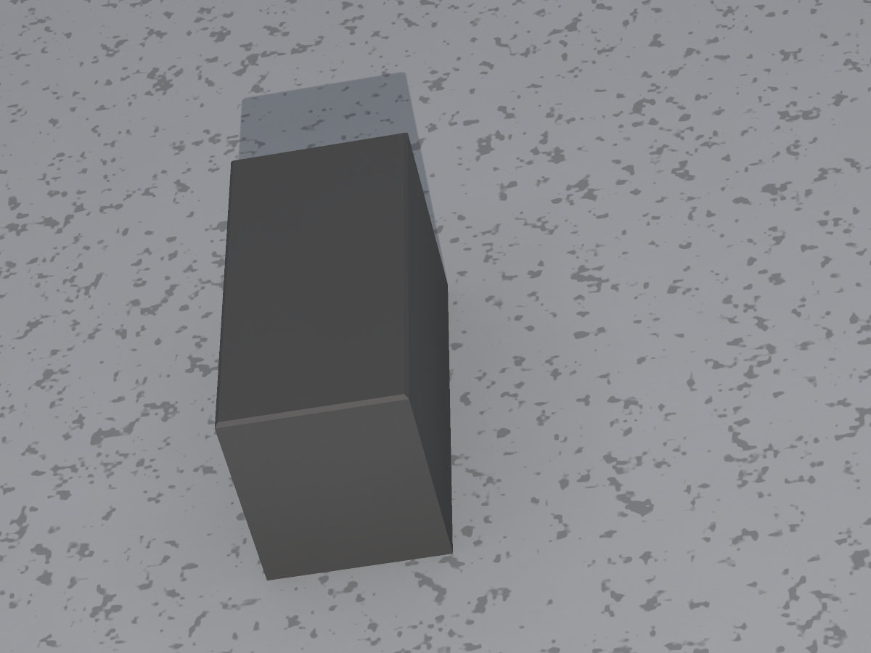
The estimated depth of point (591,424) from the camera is 66.0 centimetres.
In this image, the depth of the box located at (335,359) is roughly 62.2 centimetres.
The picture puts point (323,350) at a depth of 62.5 centimetres.
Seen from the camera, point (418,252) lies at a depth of 65.9 centimetres.
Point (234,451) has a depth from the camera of 61.9 centimetres.
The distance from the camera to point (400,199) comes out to 65.5 centimetres.
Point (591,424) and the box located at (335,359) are 6.7 centimetres apart.
